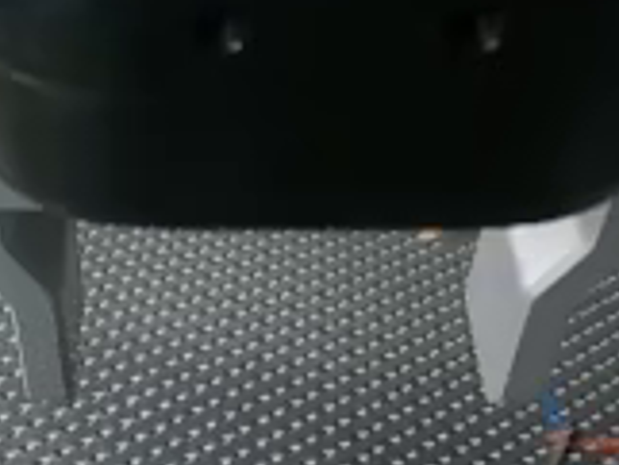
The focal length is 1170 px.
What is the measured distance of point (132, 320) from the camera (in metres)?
0.749

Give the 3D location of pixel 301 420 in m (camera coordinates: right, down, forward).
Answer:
(-0.004, 0.113, 0.697)

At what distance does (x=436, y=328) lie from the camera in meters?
0.802

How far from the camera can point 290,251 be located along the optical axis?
2.785ft

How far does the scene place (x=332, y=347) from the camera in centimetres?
76.3

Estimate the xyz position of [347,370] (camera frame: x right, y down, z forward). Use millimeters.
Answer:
(25, 88, 745)

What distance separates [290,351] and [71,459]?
17.5 centimetres

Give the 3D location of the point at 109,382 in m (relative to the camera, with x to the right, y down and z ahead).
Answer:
(-0.121, 0.091, 0.697)

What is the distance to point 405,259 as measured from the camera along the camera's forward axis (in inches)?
34.08

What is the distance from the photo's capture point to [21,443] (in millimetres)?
640

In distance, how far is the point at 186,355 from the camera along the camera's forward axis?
2.398ft

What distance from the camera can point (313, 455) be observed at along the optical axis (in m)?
0.676

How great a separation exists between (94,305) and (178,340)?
63 mm

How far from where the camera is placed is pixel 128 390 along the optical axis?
69.3 cm
